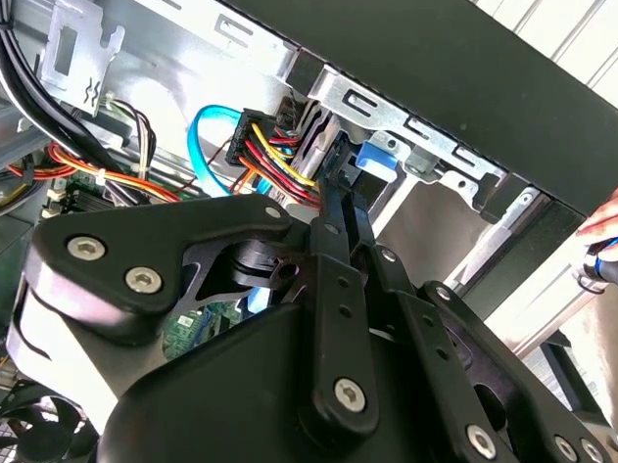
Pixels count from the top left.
estimated depth of the spot at [588, 56]	11.5 inches
far object the spot at [38, 352] vs the spot at [336, 190]	the spot at [336, 190]
nearest to cam (the spot at [108, 103]|the spot at [554, 69])	the spot at [554, 69]
farther target (the spot at [271, 343], the spot at [36, 134])	the spot at [36, 134]
distance between the spot at [271, 343] and the spot at [588, 56]	13.6 inches
